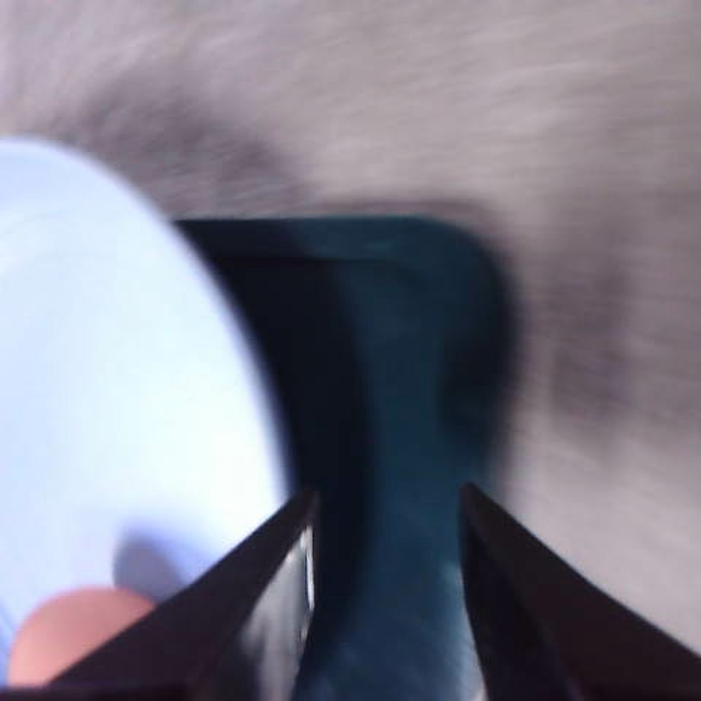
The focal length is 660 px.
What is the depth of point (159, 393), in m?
0.194
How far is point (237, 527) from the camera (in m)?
0.183
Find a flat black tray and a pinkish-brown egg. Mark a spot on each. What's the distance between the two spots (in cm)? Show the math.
Flat black tray: pixel (402, 367), depth ≈ 15.8 cm
Pinkish-brown egg: pixel (75, 636), depth ≈ 16.9 cm
Gap in the image plane ≈ 10.7 cm
Depth gap = 16.9 − 15.8 = 1.1 cm
Total distance = √(gap in the image plane² + depth gap²) = √(10.7² + 1.1²) = 10.8 cm
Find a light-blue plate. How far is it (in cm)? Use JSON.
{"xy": [51, 367], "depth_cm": 22.0}
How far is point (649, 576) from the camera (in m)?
0.137
